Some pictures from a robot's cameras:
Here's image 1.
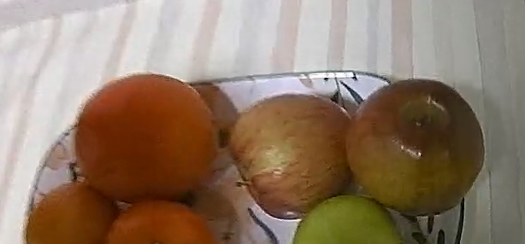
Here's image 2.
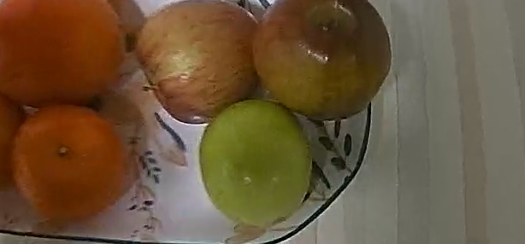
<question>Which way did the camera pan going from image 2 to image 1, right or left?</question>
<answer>left</answer>
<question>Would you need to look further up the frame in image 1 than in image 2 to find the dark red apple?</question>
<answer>no</answer>
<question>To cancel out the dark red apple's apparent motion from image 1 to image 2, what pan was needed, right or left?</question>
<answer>left</answer>
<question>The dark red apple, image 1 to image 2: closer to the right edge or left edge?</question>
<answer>left edge</answer>
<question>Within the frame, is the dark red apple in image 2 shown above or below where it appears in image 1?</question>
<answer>above</answer>
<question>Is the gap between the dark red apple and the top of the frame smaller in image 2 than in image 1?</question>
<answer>yes</answer>
